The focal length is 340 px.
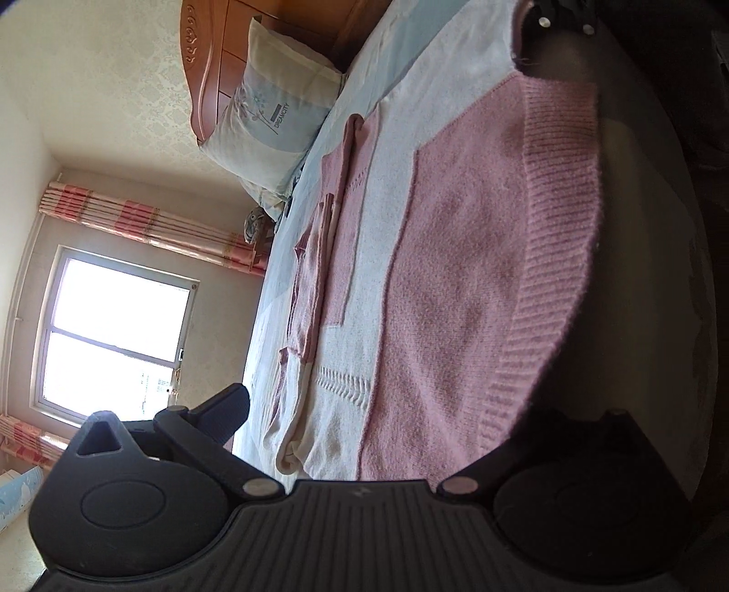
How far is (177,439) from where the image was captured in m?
0.077

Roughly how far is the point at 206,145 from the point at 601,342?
1441 millimetres

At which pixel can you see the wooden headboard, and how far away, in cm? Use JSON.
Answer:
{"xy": [205, 68], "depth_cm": 103.2}

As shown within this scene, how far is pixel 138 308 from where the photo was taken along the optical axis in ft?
7.655

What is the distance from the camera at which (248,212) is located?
2.633 meters

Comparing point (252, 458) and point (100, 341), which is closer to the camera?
point (252, 458)

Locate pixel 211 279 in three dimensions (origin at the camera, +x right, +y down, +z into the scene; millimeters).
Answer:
(-1195, -223, 2513)

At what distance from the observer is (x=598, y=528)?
40 millimetres

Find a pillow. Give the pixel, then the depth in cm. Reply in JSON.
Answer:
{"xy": [273, 114], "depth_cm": 89.6}

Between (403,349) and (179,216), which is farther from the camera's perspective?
(179,216)

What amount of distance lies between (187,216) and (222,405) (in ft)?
9.170

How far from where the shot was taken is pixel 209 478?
0.201ft

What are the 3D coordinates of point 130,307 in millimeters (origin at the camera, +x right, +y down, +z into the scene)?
(-1879, 1, 2305)

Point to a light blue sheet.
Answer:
(283, 283)

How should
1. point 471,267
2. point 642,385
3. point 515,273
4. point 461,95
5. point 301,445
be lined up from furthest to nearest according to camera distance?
point 301,445 → point 461,95 → point 471,267 → point 515,273 → point 642,385

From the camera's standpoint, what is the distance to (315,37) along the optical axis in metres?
0.780

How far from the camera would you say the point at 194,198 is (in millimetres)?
2464

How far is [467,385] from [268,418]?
0.528 metres

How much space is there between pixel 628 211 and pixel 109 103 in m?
2.287

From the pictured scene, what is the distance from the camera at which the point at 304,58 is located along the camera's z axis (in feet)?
2.478
